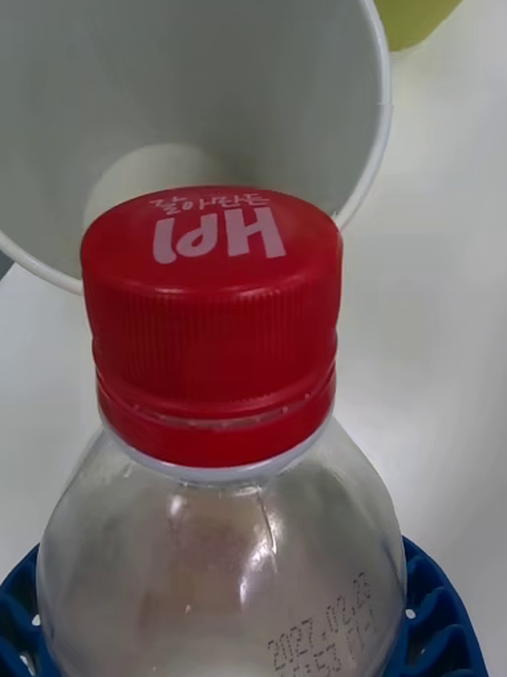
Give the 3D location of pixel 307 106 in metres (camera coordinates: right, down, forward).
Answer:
(0.033, -0.142, 0.328)

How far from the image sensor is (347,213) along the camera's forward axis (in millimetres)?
234

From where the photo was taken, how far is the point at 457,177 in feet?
1.622

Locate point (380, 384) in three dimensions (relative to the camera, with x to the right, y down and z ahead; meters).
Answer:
(0.111, 0.041, 0.465)

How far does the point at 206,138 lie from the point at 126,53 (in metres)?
0.119

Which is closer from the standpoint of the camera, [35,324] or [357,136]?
[357,136]

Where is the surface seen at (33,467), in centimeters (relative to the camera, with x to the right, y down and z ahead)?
(-18.3, 10.8, 41.9)

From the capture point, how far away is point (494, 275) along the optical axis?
19.25 inches

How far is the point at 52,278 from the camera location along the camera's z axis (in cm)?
22.0

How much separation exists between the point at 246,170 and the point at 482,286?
238 millimetres

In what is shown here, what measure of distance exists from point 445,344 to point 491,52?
28.2cm

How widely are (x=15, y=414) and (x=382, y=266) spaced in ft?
1.126

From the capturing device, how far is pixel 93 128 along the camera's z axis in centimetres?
40.1

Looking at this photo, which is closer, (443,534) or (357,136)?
(357,136)

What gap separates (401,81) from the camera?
498mm

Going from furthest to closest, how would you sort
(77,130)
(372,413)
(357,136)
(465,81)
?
(465,81) → (372,413) → (77,130) → (357,136)

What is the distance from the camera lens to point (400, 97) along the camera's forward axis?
49.6 centimetres

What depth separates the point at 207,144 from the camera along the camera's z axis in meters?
0.462

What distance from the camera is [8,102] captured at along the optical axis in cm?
28.6

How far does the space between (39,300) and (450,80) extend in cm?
42.6

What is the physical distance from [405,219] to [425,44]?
170mm

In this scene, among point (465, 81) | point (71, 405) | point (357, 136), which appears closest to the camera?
point (357, 136)

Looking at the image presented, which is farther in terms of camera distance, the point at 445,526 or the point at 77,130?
the point at 445,526
